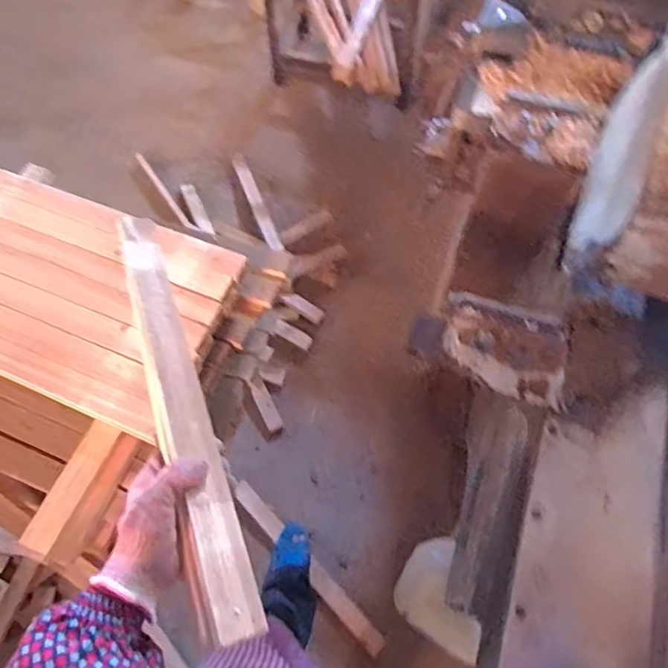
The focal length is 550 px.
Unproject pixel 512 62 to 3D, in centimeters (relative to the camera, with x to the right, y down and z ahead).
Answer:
(32.0, -48.5, 98.1)

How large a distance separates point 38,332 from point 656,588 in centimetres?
84.4

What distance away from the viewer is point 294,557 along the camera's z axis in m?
1.358

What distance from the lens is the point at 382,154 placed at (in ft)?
7.615

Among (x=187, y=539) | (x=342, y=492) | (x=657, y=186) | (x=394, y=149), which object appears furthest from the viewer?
(x=394, y=149)

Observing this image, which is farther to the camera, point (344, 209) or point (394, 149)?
point (394, 149)

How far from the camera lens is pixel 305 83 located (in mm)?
2254

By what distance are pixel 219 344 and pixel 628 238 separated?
56.6 centimetres

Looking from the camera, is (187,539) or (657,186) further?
(657,186)

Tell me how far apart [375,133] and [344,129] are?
0.134 m

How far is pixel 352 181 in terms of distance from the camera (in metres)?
1.967

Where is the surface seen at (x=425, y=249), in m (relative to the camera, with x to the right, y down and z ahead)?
(0.276, -0.254, 1.650)

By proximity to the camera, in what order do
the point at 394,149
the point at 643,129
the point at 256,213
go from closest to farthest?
the point at 643,129 < the point at 256,213 < the point at 394,149

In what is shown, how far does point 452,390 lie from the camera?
57.62 inches

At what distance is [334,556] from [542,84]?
1.152 meters

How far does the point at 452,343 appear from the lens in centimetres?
69.2

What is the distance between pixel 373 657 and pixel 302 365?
768 mm

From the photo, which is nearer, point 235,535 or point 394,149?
point 235,535

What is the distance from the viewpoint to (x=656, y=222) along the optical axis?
57.7 centimetres

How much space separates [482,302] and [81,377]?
55.0 cm

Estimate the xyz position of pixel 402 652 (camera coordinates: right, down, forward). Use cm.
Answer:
(15.3, 71.7, 123.7)

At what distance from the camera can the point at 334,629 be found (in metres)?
1.338

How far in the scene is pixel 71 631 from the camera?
0.427 metres
